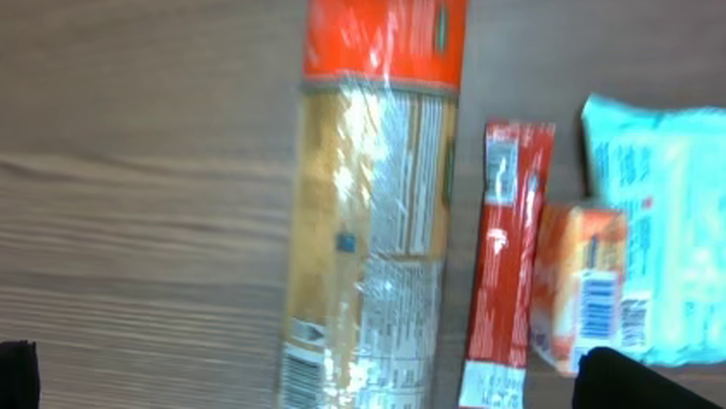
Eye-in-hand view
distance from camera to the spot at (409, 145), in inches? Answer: 10.6 in
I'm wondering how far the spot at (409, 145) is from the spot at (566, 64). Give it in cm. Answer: 9.9 cm
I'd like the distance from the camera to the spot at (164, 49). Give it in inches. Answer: 12.2 in
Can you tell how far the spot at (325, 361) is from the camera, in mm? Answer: 279 mm
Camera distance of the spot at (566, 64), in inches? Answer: 11.7 in
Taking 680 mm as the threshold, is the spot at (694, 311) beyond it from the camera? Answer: No
